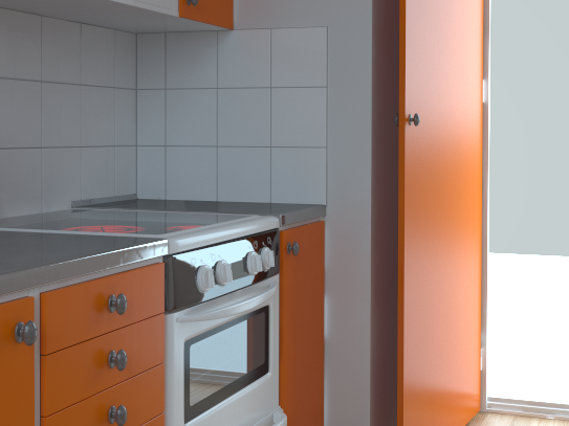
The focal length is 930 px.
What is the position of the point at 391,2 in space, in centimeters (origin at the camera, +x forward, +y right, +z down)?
(296, 35, -68)

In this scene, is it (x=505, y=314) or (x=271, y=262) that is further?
(x=505, y=314)

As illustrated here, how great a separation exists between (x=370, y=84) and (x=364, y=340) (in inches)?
30.9

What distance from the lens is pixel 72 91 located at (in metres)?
2.77

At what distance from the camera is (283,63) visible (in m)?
2.88

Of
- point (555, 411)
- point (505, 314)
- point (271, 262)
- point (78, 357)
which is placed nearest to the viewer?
point (78, 357)

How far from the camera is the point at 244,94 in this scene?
294 cm

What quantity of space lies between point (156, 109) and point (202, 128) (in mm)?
180

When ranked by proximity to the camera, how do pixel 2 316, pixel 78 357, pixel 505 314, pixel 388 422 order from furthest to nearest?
pixel 505 314 → pixel 388 422 → pixel 78 357 → pixel 2 316

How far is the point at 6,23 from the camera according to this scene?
248 cm

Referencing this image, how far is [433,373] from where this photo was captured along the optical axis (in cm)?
307

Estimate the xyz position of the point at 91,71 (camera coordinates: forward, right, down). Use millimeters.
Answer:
(2851, -588, -433)

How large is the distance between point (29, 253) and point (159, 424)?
48cm

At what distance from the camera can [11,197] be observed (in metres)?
2.54

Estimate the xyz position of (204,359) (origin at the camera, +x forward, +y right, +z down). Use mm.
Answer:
(2153, -180, 332)

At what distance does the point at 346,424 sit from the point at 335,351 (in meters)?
0.23

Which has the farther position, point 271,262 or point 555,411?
point 555,411

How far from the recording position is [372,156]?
2.82 meters

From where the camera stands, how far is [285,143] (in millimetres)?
2902

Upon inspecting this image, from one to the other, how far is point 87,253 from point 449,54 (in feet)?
5.80

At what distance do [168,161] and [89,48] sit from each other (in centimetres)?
46

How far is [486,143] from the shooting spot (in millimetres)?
3544

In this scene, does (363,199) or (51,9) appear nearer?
(51,9)
